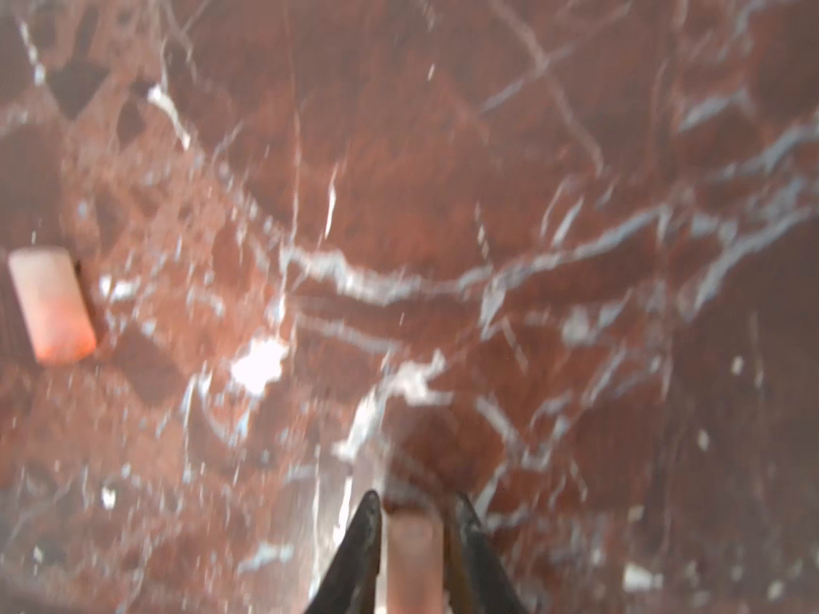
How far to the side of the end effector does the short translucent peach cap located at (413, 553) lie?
0.2 centimeters to the right
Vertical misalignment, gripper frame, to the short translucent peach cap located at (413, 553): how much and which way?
1.4 centimeters down
